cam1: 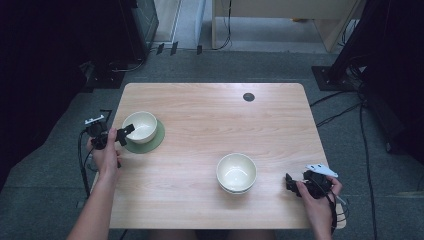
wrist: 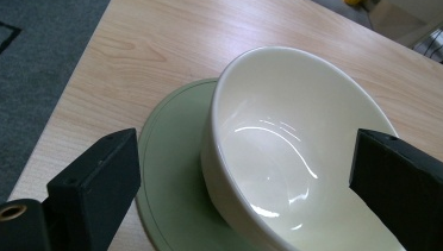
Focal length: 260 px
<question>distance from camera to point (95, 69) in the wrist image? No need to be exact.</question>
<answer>Looks like 0.18m.</answer>
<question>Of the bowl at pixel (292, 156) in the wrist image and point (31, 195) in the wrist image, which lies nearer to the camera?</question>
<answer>The closer one is point (31, 195) in the wrist image.</answer>
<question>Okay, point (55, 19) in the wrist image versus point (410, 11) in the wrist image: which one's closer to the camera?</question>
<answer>It's point (55, 19) in the wrist image.</answer>
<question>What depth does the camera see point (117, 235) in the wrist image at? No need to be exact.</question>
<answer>Approximately 0.13m.</answer>
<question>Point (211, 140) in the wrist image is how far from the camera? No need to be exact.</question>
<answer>Point (211, 140) in the wrist image sits about 0.11m away.</answer>
